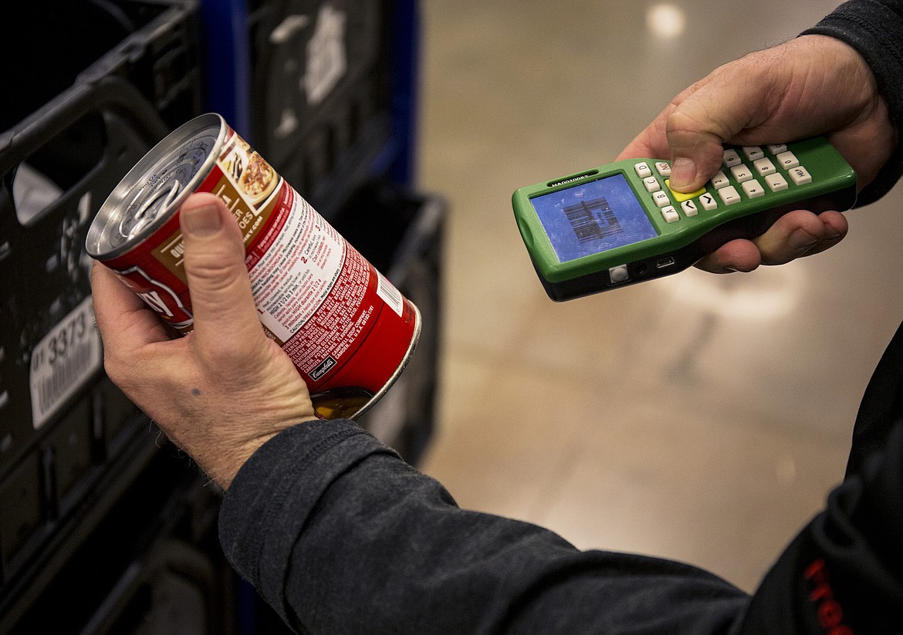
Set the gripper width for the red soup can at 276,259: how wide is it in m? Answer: roughly 0.07 metres
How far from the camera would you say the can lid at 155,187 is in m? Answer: It's about 0.59 metres away.
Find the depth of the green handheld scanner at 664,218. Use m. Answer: 0.64 metres from the camera.
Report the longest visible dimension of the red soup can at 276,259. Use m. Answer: Looks like 0.13 metres.
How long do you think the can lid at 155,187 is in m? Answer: Somewhere around 0.08 metres.
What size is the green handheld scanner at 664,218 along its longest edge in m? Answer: I'd guess 0.15 metres.
